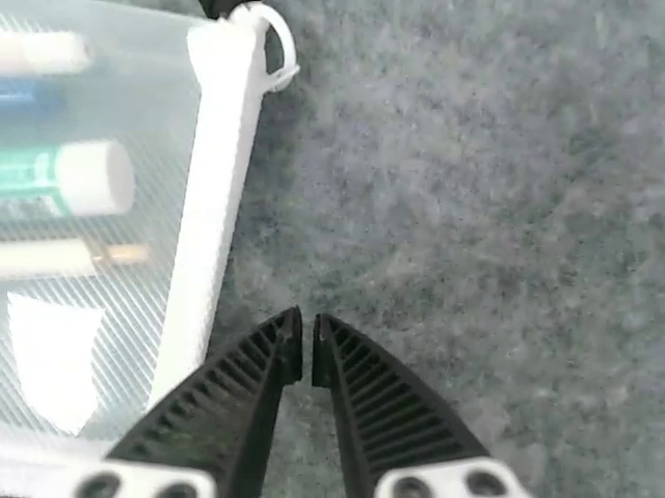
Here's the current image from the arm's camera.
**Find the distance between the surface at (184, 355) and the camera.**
Approximately 12.6 centimetres.

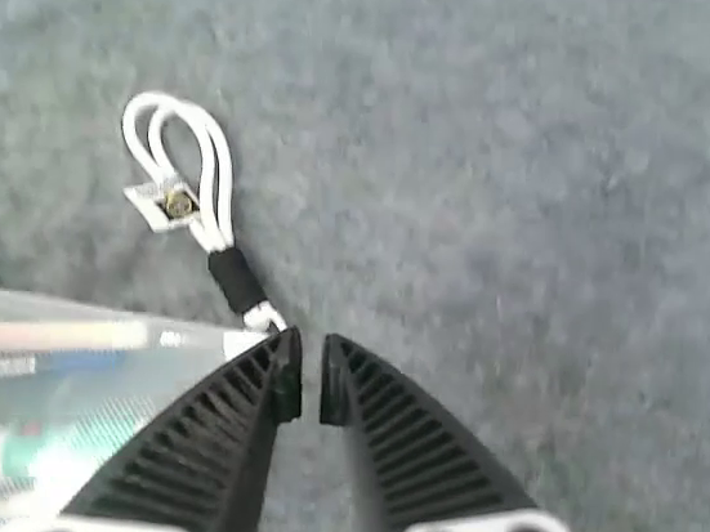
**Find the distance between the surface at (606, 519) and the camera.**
Approximately 24.6 centimetres.

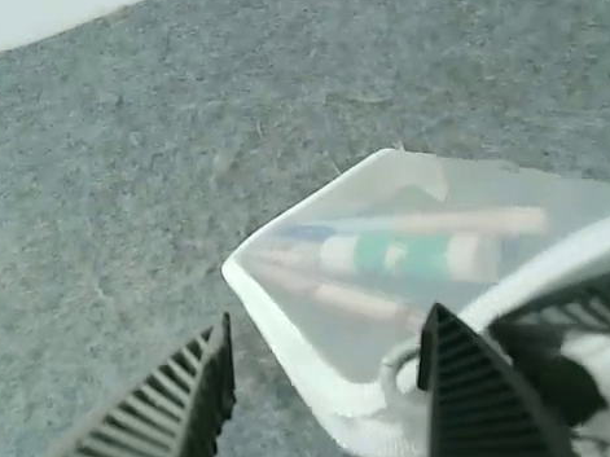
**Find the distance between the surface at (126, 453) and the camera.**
Approximately 8.7 centimetres.

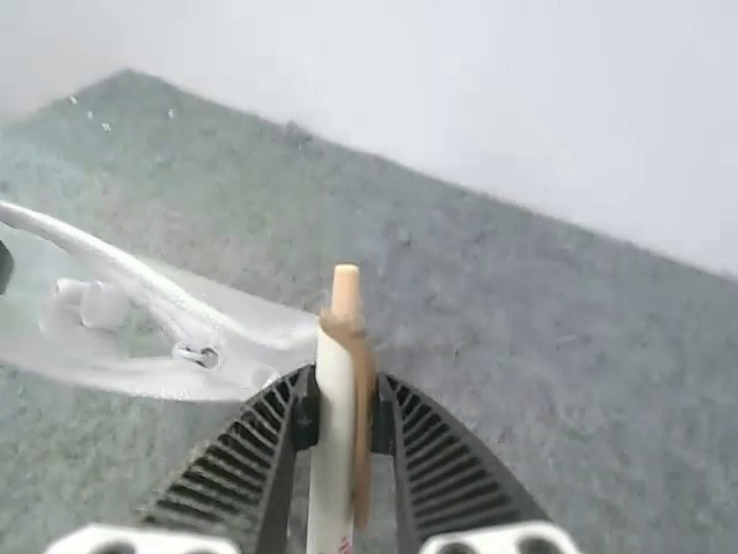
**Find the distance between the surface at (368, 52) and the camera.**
Approximately 44.7 centimetres.

